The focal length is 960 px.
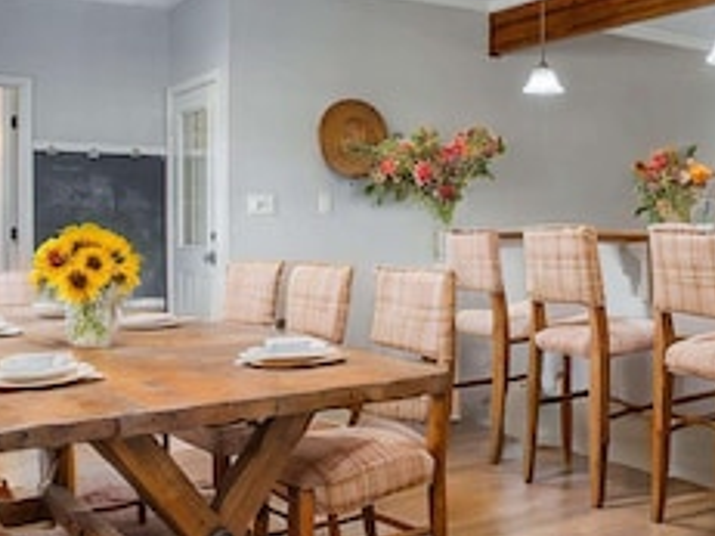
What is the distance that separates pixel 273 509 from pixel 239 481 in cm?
112

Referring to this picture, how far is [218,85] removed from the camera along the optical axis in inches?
217

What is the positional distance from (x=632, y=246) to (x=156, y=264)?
3.39m

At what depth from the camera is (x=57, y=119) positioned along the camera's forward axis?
611cm

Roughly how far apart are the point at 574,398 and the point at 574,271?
676mm

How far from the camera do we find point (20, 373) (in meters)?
2.35

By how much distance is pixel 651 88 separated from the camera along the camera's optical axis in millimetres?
6816

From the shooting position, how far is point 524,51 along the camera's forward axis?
20.0ft

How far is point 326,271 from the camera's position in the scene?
341 cm

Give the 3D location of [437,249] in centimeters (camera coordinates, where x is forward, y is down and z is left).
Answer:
(552, -11, -49)

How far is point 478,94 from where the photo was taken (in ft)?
20.1

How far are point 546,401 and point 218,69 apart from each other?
268cm

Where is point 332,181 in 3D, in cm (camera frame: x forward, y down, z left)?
(568, -51, 10)

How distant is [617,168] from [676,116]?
0.73m

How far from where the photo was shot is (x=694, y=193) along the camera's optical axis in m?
4.65

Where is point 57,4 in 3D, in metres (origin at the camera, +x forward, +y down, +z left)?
(6.09, -1.57, 1.72)

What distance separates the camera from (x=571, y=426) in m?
4.10

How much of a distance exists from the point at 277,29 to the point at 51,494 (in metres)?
3.28
